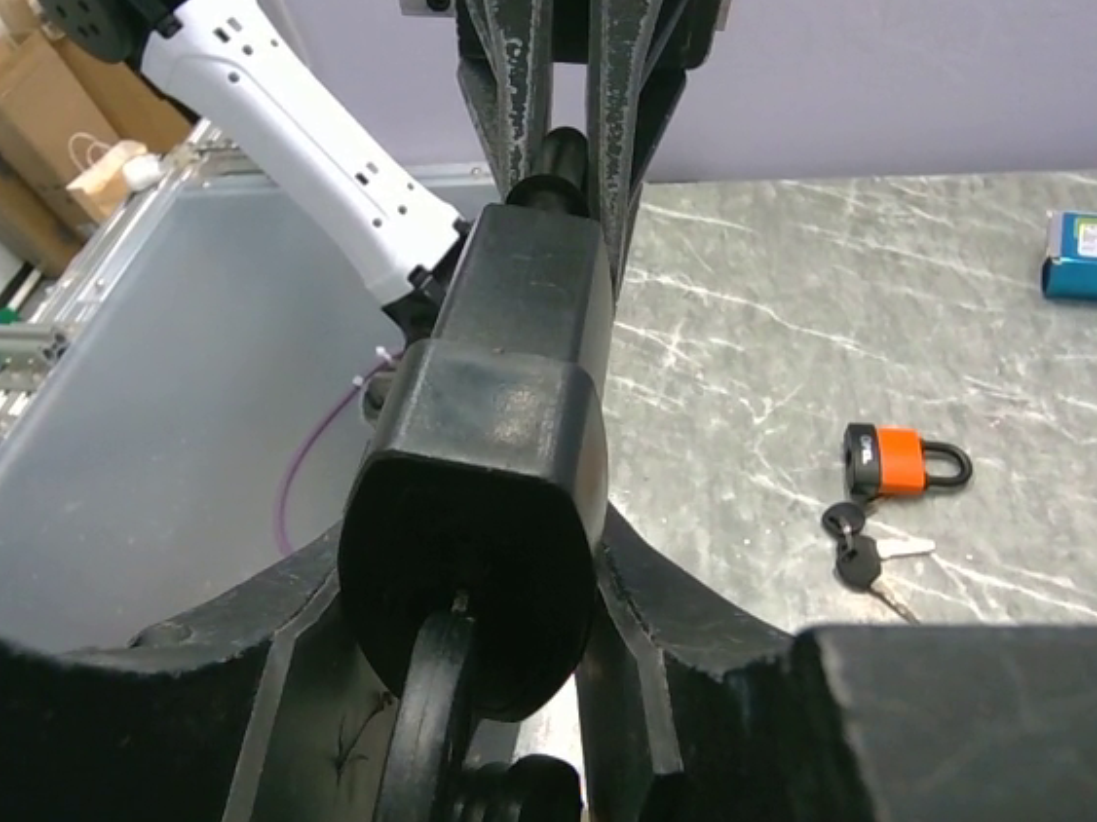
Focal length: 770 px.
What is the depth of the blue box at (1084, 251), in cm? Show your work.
Actual size: about 6.0 cm
Opposite edges: (1081, 298), (1087, 213)
Size in pixels = sqrt((1087 - 1081)^2 + (298 - 213)^2) = 85 px
Distance from the camera = focal length * actual size / size in pixels = 770 * 6.0 / 85 = 54.4 cm
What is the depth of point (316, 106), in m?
0.442
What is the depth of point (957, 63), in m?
0.591
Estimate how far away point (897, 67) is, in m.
0.605
